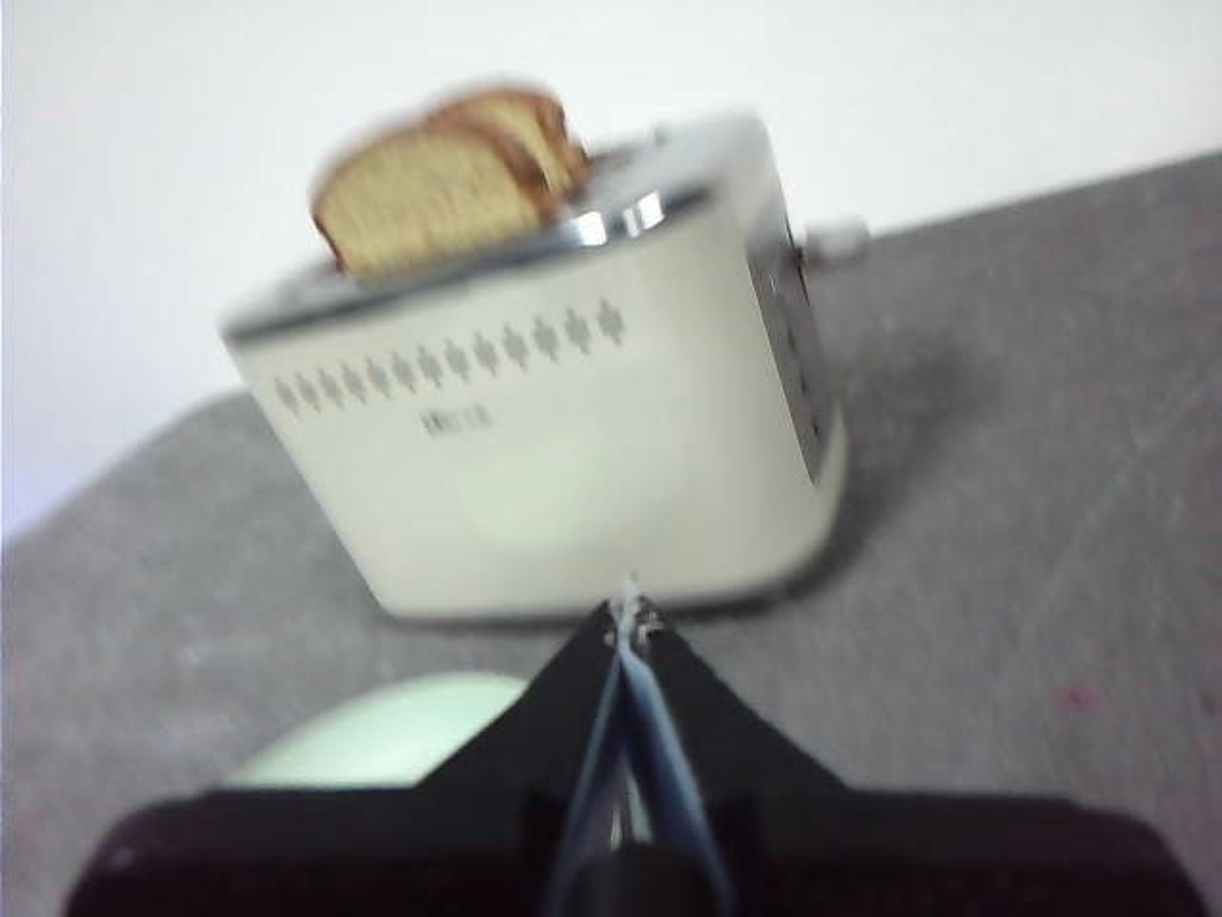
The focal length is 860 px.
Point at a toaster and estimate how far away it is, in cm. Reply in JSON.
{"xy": [579, 405], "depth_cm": 33.2}
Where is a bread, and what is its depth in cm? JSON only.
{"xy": [443, 186], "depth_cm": 33.4}
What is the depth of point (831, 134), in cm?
70.8
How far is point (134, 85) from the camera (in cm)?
83.2
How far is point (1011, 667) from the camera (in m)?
0.306
